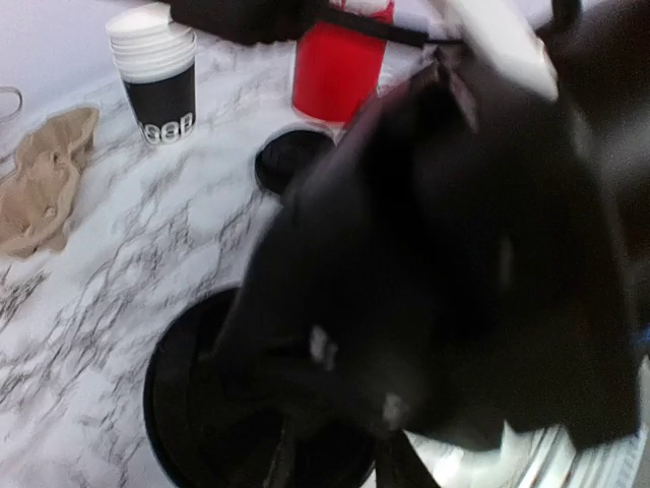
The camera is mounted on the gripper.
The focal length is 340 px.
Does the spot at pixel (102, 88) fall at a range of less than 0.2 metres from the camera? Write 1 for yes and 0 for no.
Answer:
0
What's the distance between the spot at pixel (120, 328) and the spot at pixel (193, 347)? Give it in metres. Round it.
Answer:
0.16
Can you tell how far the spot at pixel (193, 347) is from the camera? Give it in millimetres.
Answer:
102
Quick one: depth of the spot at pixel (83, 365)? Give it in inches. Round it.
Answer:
8
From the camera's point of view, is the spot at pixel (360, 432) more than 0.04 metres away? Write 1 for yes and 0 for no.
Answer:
1
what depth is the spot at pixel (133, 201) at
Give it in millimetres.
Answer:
288
